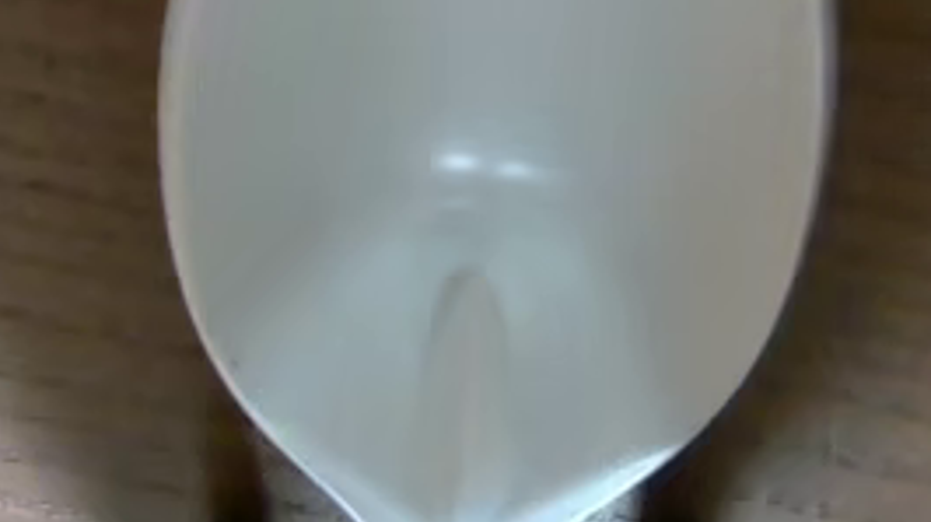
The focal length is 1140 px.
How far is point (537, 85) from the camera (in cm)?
7.1
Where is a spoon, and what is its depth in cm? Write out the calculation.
Position in the image: (495, 75)
Opposite edges: (166, 187), (813, 187)
Apparent size = 813 − 166 = 647 px
Real size ≈ 4.2 cm
Depth = focal length × real size / apparent size = 1140 × 4.2 / 647 = 7.4 cm
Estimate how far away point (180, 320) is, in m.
0.08
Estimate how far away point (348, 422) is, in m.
0.08
